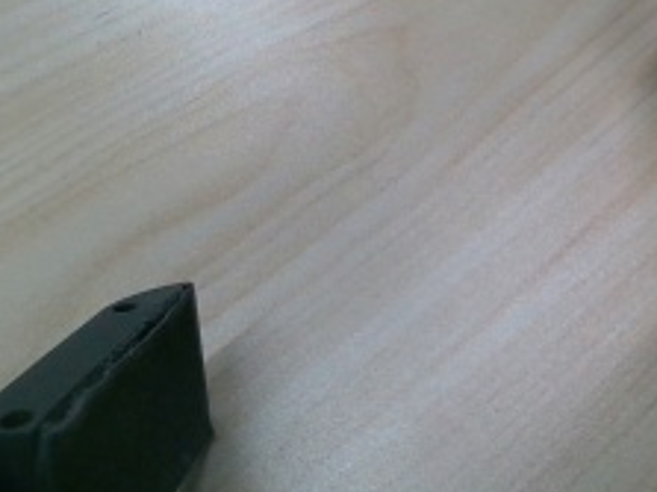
Input: Could you tell me how far apart pixel [172, 42] and pixel [207, 33] really are?
Output: 0.008 meters.
Input: Compute the depth of pixel [490, 169] in camera coordinates.
Output: 0.131 meters.
Input: Depth of pixel [225, 51] from the viewer?
Output: 0.154 meters.
Input: What's the 3D distance pixel [225, 51] to pixel [466, 319]?
Output: 0.085 meters.
Input: Pixel [172, 42] vs pixel [125, 240]: is the first one nearer the camera?
Output: No.
Input: Is it the case that pixel [466, 319] lies farther from the camera than pixel [384, 42]?
Output: No.
Input: Is pixel [207, 33] at less than 0.09 meters from the camera?
Output: No.
